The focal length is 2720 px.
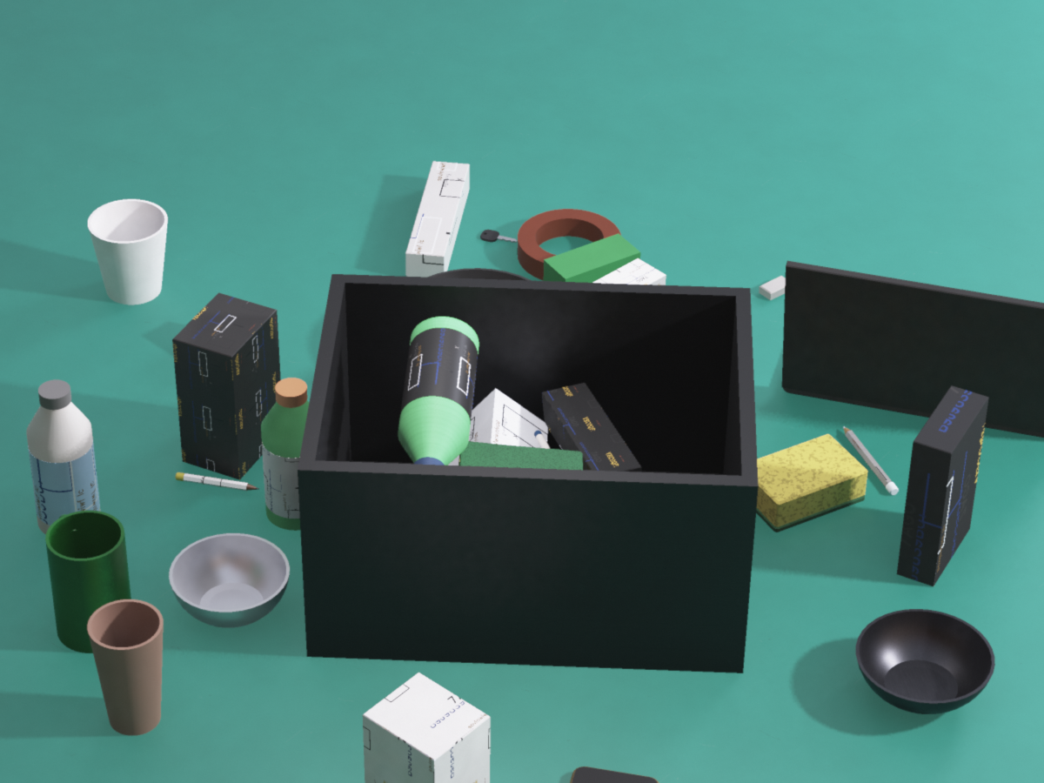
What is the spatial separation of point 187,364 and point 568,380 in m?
0.37

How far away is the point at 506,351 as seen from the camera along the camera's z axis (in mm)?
2633

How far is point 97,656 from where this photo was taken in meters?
2.36

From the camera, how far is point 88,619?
8.111 ft

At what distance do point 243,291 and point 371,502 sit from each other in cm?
63.8

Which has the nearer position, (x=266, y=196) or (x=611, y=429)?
(x=611, y=429)

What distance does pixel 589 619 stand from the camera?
2454 millimetres

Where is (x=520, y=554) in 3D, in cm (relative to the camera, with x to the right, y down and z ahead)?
(-0.1, 14.5, 241.2)

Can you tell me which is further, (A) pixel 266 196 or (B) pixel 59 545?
(A) pixel 266 196

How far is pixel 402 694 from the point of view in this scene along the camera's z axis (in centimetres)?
225.9

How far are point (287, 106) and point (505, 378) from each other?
74.9cm

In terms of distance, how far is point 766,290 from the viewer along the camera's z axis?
2956 mm

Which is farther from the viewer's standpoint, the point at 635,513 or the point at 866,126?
the point at 866,126

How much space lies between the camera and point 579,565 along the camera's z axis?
241.7 cm

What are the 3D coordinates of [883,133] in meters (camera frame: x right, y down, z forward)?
(0.430, -0.307, 3.236)

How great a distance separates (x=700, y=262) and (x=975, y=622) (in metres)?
0.63

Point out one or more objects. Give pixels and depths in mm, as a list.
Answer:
- cup (129, 663): 2350 mm
- bowl (924, 660): 2495 mm

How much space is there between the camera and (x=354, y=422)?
8.837 feet
